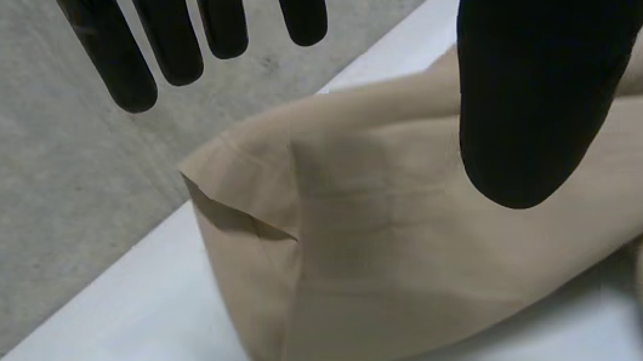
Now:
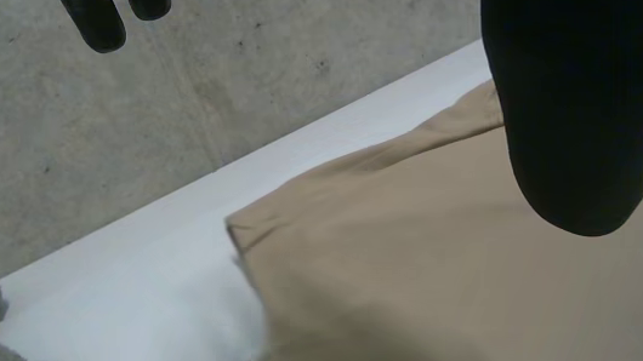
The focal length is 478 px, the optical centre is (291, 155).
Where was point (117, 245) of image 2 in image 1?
[73, 340]
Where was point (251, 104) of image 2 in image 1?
[200, 123]
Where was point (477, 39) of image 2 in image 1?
[418, 7]
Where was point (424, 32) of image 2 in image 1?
[365, 8]
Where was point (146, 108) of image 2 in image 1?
[70, 154]
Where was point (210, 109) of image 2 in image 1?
[152, 139]
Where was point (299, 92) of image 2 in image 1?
[251, 98]
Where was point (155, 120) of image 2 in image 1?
[86, 166]
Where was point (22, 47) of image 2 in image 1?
out of view
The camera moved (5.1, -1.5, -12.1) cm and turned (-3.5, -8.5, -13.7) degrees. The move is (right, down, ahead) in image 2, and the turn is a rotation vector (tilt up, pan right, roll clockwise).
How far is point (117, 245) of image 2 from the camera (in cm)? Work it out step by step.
In image 1: (73, 340)
Lens distortion: small
Without the rotation = (73, 340) rotated by (3.5, 8.5, 13.7) degrees = (126, 254)
Disparity in x = 126 - 117 = 9 px, too small to triangulate
Depth ~ 53.5 cm
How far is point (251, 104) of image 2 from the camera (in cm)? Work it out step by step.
In image 1: (200, 123)
Lens distortion: small
Without the rotation = (200, 123) rotated by (3.5, 8.5, 13.7) degrees = (284, 82)
Disparity in x = 284 - 251 = 33 px
Pixels from centre = 284 - 291 = -7 px
Depth = (focal length * move right - pixels from centre * move ahead) / disparity = (478 * 5.1 - (-7) * (-12.1)) / 33 = (2437.8 - 84.7) / 33 = 2353.1 / 33 = 71.3 cm
